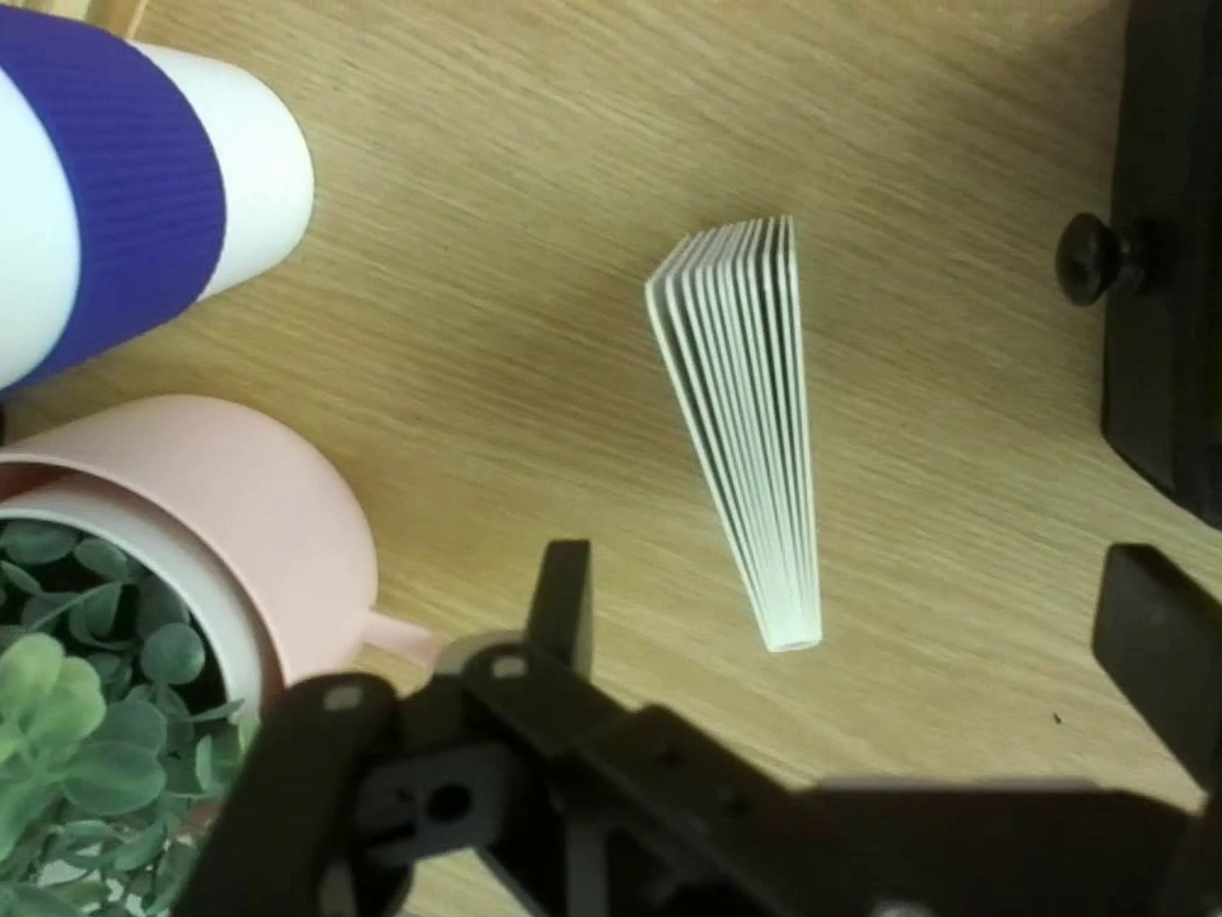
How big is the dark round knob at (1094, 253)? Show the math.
Real size ~ 2.1 cm
Edge pixels: (1079, 216), (1109, 290)
Size in the image = sqrt((1109 - 1079)**2 + (290 - 216)**2) = 80 px
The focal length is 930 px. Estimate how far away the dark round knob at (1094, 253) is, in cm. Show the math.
Depth = focal length * real size / size in the image = 930 * 2.1 / 80 = 24.4 cm
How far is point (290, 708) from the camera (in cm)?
10.5
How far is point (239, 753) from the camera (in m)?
0.244
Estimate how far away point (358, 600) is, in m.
0.311
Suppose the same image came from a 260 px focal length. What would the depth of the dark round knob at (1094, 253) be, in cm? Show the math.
Depth = focal length * real size / size in the image = 260 * 2.1 / 80 = 6.8 cm
